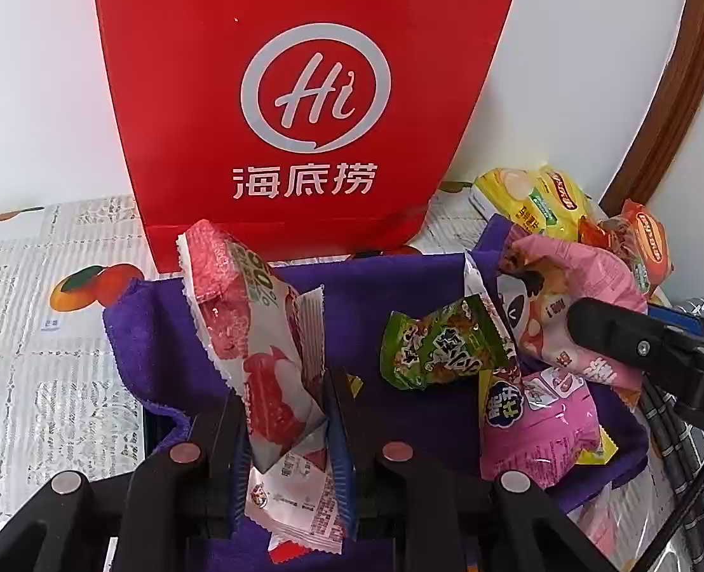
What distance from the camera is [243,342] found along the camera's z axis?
8.8 centimetres

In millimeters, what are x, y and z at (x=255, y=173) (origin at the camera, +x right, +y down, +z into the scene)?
(-58, -70, 229)

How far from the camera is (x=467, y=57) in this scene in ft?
0.651

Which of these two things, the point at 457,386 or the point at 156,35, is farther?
the point at 457,386

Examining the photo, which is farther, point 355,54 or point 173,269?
point 173,269

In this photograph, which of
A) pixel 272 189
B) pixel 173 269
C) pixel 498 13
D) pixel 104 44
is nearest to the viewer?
pixel 104 44

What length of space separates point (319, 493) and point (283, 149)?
187 mm

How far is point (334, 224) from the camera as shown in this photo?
0.949ft

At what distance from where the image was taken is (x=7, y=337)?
0.208 metres

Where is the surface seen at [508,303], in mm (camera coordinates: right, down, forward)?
(69, 8, 162)

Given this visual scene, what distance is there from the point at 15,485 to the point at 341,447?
22.7cm

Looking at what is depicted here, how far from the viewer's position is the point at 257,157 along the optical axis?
0.720 ft

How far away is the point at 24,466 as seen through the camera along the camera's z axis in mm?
159

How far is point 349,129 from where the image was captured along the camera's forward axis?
222 millimetres

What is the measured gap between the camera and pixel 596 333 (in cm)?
12.7

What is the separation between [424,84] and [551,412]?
0.208 m

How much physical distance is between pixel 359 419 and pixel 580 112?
0.525 m

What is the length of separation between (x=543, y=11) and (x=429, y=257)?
302mm

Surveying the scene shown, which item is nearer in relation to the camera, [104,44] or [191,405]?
[104,44]

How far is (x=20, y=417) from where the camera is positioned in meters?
0.178

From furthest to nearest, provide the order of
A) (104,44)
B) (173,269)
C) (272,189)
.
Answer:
(173,269), (272,189), (104,44)

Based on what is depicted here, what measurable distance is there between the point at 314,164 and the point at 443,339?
134 mm

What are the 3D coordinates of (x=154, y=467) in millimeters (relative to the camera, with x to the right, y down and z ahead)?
(-40, 38, 67)
